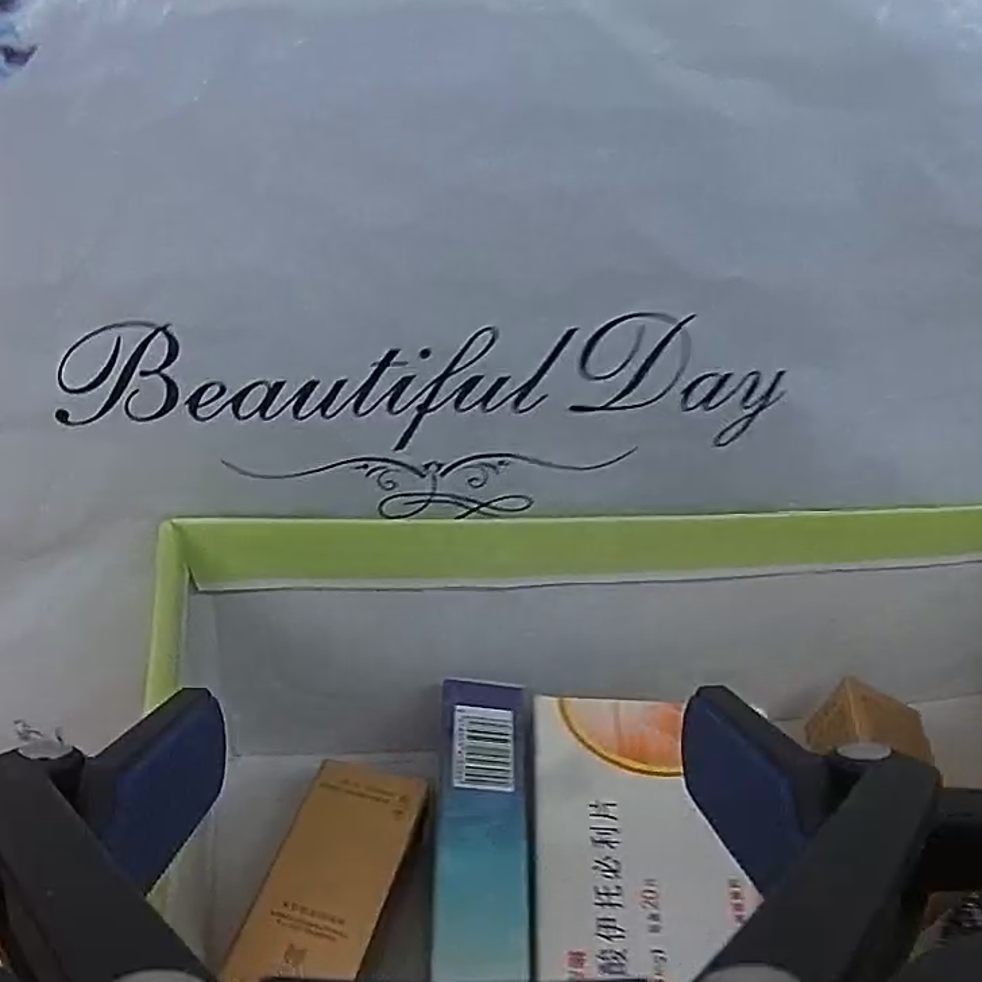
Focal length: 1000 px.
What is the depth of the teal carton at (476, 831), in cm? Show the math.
Real size ~ 2.5 cm
Edges: (432, 831), (536, 833)
Size in pixels = sqrt((536 - 432)**2 + (833 - 831)**2) = 104 px
Depth = focal length * real size / size in pixels = 1000 * 2.5 / 104 = 24.0 cm
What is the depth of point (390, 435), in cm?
23.4
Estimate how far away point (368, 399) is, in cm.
22.7
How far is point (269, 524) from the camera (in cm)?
24.0
